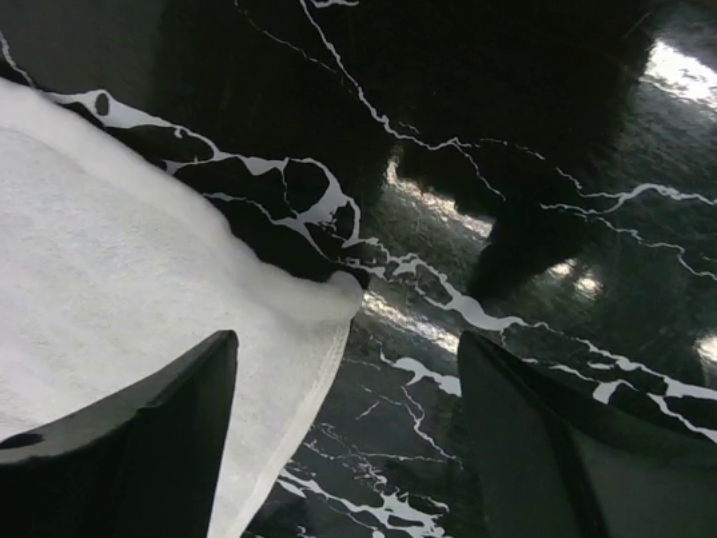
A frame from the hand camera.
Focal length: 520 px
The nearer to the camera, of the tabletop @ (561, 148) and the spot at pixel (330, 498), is the tabletop @ (561, 148).
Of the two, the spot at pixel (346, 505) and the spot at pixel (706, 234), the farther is the spot at pixel (346, 505).
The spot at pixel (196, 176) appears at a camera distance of 15.3 cm.
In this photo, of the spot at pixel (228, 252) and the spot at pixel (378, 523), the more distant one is the spot at pixel (378, 523).
